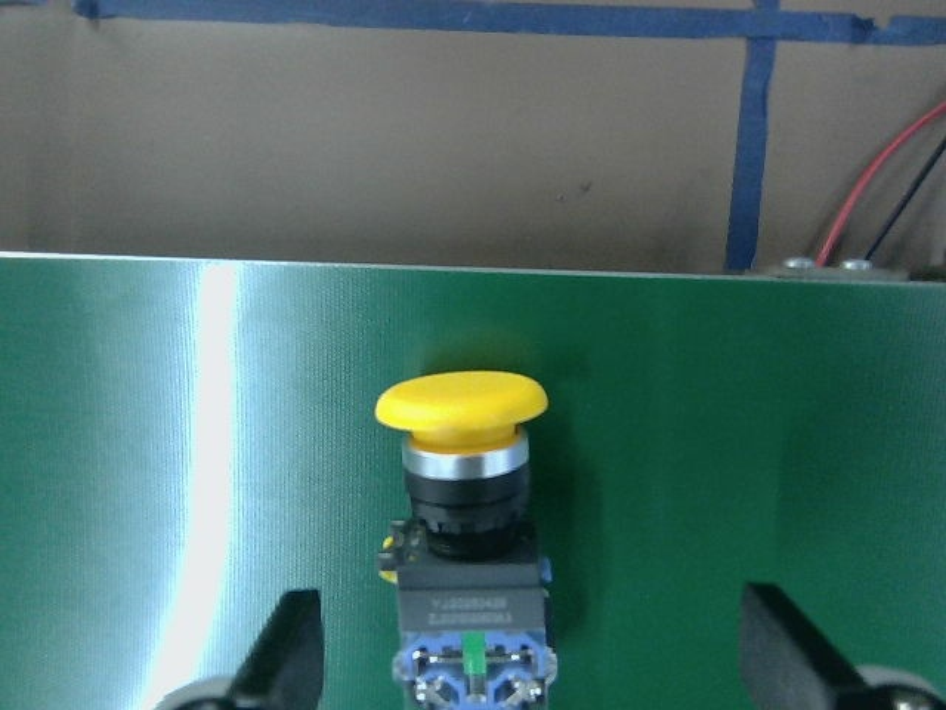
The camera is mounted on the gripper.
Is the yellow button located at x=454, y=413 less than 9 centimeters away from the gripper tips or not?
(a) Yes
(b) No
(a)
